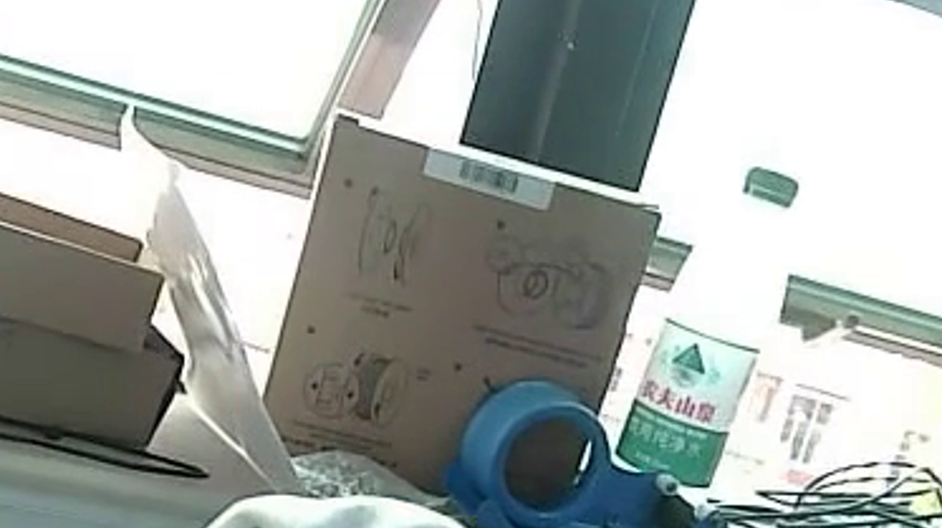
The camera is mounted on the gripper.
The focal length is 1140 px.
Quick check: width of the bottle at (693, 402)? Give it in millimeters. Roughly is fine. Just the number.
55
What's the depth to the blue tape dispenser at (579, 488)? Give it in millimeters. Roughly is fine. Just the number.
610
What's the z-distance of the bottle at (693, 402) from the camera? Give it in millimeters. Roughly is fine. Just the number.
642
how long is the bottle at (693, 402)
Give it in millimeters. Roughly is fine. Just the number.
178
